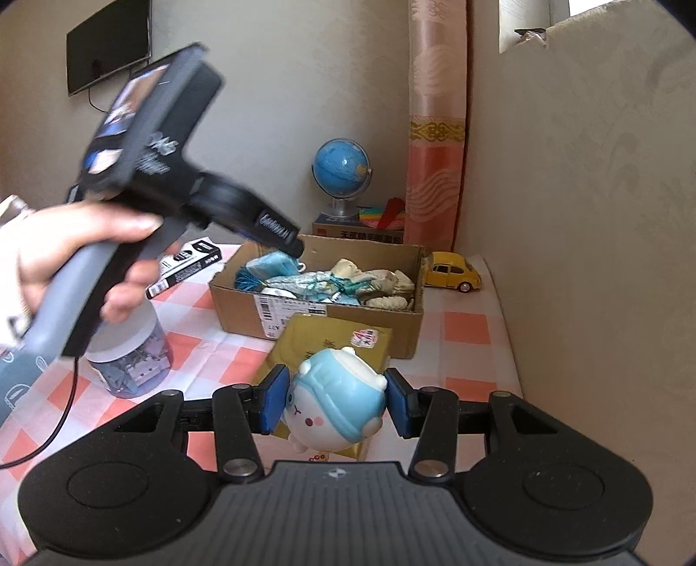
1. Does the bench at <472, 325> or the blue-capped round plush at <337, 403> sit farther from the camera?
the bench
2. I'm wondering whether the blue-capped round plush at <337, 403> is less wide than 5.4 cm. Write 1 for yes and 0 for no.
1
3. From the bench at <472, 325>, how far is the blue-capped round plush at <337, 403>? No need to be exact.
31 cm
